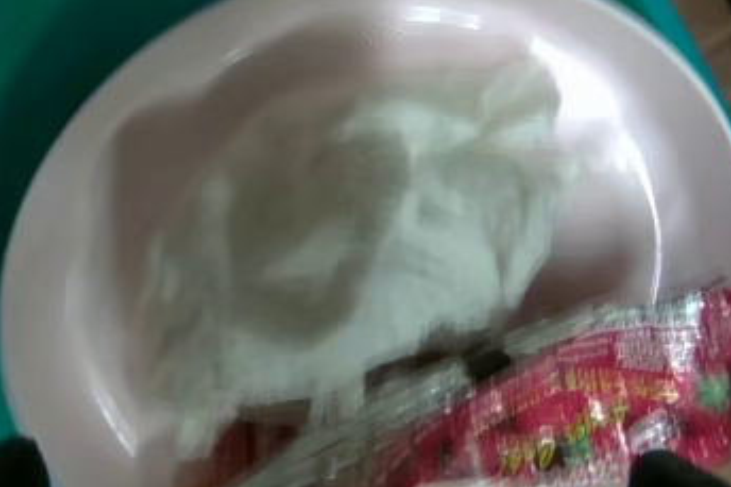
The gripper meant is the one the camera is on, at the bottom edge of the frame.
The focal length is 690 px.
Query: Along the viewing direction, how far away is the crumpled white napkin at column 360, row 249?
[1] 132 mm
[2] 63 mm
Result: [1] 132 mm
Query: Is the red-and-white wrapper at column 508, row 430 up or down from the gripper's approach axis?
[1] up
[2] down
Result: [2] down
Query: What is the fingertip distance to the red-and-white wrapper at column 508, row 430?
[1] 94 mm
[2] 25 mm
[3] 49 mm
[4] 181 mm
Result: [1] 94 mm
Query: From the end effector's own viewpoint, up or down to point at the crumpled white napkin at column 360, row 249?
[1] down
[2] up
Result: [2] up
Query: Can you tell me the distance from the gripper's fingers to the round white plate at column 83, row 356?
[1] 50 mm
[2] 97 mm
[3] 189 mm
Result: [2] 97 mm
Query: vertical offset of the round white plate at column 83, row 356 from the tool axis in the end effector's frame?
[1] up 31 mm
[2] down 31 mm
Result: [2] down 31 mm
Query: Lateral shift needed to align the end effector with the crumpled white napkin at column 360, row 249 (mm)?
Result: right 5 mm
